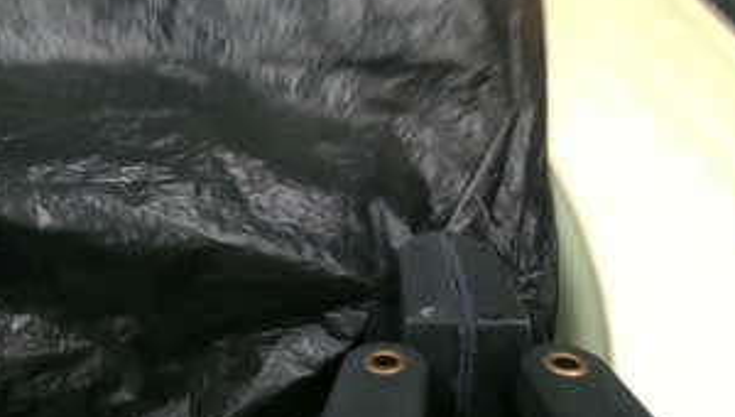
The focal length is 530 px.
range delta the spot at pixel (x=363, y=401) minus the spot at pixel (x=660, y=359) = -225 mm
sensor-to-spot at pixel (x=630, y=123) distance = 384 mm
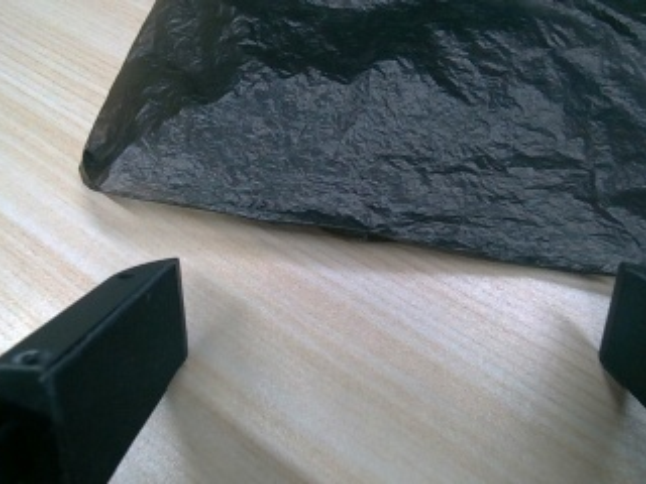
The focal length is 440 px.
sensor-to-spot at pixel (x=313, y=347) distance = 109 mm
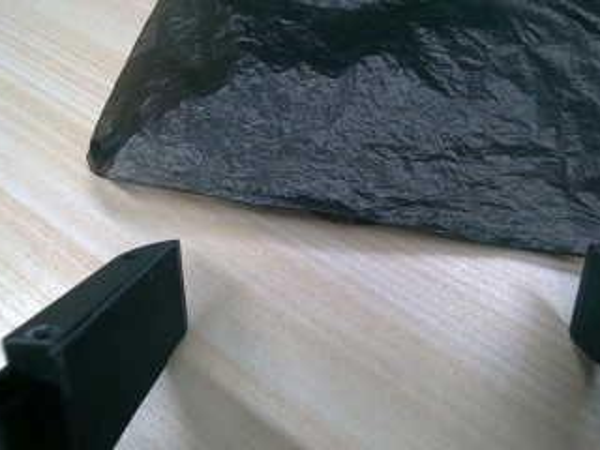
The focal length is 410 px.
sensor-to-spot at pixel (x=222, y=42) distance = 139 mm
